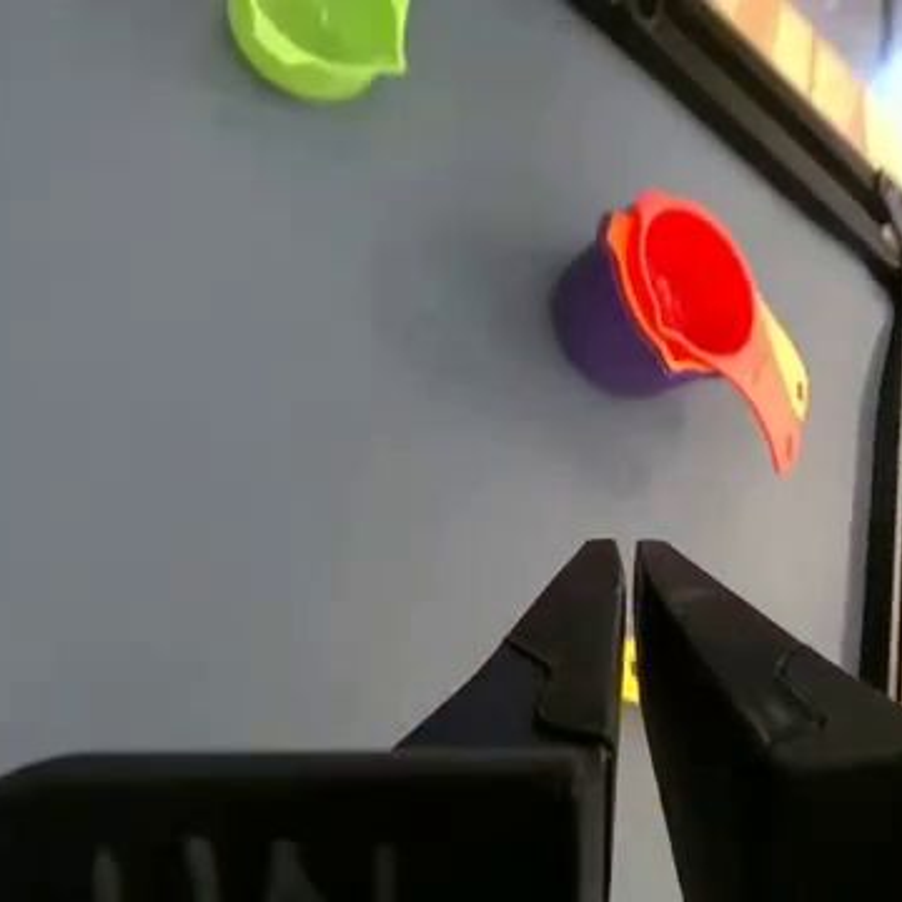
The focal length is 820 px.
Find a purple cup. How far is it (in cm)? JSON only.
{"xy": [602, 319], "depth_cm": 35.9}
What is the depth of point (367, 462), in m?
0.309
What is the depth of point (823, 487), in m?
0.480
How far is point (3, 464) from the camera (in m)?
0.239
